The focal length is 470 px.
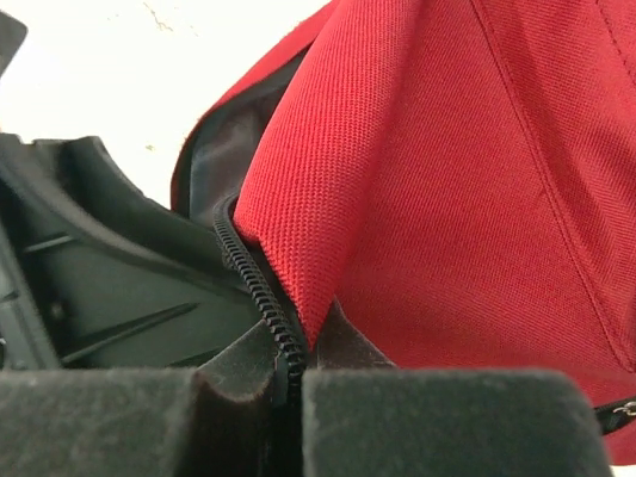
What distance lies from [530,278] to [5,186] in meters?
0.20

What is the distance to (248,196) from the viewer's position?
124mm

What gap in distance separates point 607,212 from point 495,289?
0.188 ft

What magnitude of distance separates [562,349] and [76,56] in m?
0.53

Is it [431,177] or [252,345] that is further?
[431,177]

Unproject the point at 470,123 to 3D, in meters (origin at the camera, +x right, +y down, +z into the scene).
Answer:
(0.063, -0.048, 0.191)

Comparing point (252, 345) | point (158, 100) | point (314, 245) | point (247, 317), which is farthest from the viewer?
point (158, 100)

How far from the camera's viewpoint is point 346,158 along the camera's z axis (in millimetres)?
130

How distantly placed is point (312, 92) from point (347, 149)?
0.02 metres

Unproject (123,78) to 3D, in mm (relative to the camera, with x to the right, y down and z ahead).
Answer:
(-195, -161, 470)

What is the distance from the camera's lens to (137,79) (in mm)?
461

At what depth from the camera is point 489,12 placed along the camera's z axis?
19.5 cm

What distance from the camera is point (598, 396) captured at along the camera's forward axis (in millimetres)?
208

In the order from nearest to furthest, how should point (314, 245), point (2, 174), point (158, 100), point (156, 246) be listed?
point (314, 245) < point (2, 174) < point (156, 246) < point (158, 100)

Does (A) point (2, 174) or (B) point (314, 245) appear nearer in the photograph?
(B) point (314, 245)

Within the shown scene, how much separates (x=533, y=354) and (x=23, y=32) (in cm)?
25.4

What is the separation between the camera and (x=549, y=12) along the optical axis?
19.2cm

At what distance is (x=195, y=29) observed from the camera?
428mm

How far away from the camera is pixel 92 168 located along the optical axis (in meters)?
0.24

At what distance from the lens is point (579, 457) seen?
0.03 metres

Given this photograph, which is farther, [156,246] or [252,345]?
[156,246]

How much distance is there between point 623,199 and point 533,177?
37 millimetres

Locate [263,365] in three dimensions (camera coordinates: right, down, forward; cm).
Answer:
(-1.0, 2.2, 8.2)
